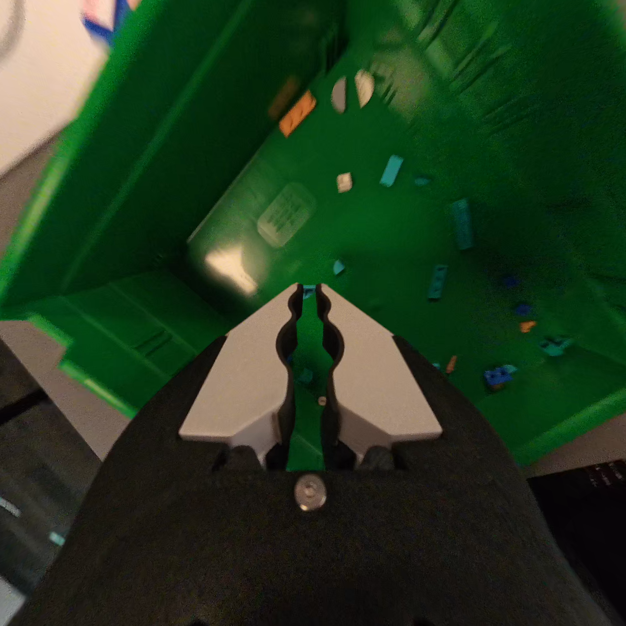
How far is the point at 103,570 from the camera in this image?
0.041 m

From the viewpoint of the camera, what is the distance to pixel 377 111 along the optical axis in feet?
0.520

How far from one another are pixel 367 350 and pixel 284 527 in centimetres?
5.6

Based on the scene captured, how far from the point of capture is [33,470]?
137.8cm

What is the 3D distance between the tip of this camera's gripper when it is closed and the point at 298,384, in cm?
10.8

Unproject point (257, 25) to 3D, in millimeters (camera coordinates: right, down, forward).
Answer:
(-21, -106, 97)

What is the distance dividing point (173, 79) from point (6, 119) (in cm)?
17.4

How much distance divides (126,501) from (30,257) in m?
0.104

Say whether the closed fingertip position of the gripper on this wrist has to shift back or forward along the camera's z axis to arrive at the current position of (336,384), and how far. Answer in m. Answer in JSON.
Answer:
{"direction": "back", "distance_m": 0.077}

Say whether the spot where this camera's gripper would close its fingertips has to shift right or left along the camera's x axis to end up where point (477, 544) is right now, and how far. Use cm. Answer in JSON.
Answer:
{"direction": "right", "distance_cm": 2.7}

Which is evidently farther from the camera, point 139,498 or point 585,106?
point 585,106

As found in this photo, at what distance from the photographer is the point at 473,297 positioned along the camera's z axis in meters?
0.194

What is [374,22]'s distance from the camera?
0.397 feet

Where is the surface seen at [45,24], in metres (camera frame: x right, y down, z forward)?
(-0.154, -0.165, 0.151)

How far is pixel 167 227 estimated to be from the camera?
158mm

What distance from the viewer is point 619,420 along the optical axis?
0.227 m

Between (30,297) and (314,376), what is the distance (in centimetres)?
17.7

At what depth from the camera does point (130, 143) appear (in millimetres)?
97

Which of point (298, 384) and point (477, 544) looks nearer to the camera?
point (477, 544)

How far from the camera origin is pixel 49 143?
17.3 centimetres

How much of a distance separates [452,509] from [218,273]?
19.0 centimetres

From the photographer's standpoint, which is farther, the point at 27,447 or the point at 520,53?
the point at 27,447

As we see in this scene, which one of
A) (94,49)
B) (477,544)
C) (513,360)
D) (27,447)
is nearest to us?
(477,544)

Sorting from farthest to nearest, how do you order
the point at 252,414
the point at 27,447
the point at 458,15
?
the point at 27,447
the point at 458,15
the point at 252,414

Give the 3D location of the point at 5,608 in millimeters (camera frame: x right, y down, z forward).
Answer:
(-1838, 1766, 1570)

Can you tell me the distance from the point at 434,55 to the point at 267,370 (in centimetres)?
14.7

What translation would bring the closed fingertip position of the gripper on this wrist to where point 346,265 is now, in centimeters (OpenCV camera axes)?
(2.4, -1.9, 3.9)
